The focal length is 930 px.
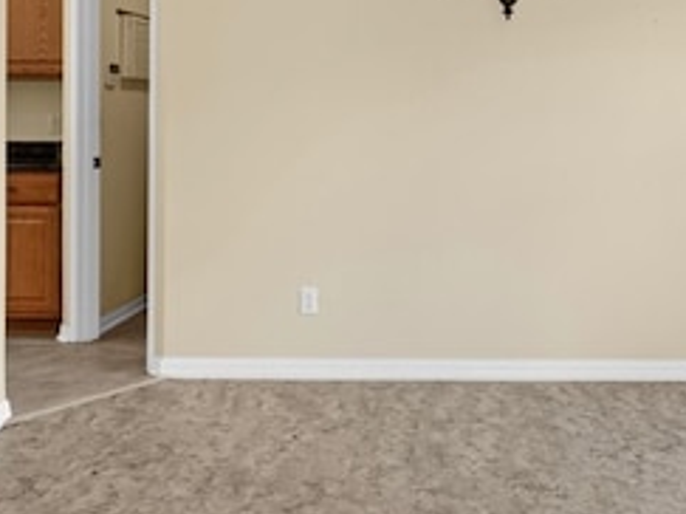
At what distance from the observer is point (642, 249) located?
4.29 metres

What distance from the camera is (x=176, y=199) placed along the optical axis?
4.58 metres

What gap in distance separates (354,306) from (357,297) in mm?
42

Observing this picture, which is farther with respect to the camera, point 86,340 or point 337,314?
point 86,340

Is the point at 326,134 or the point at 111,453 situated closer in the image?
the point at 111,453

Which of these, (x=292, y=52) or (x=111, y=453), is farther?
(x=292, y=52)

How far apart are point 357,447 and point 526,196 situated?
144cm

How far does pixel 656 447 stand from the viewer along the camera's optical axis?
3.50 meters

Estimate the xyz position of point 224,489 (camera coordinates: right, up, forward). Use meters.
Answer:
(-0.37, -0.76, 3.35)

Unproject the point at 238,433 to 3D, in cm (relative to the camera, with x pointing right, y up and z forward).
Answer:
(-38, -67, 389)

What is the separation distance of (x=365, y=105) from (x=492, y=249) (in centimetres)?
91

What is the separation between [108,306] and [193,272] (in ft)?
4.36

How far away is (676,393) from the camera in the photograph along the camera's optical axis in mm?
4135

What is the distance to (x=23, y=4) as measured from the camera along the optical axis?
547 centimetres

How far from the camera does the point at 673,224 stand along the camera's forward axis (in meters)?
4.25

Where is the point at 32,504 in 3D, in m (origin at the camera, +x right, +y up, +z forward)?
(-0.96, -0.76, 3.33)

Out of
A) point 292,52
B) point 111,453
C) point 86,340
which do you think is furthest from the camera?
point 86,340

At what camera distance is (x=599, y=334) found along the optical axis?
4376 millimetres

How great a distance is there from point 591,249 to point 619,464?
125 centimetres

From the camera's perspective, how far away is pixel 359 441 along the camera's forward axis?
12.2 ft

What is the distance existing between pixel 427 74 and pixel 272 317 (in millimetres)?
1363

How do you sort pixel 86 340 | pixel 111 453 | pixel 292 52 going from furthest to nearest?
pixel 86 340 > pixel 292 52 > pixel 111 453

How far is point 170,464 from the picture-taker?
11.8ft
